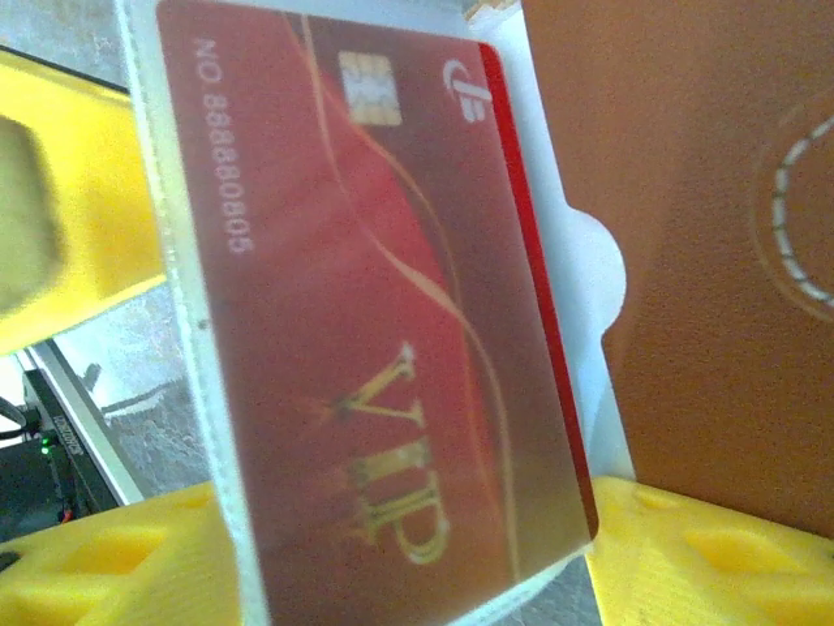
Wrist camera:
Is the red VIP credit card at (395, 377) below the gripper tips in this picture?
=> No.
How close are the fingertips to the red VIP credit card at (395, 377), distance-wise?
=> 0.037 m in a straight line.
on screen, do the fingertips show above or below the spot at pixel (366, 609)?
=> In the picture, the fingertips are above the spot at pixel (366, 609).
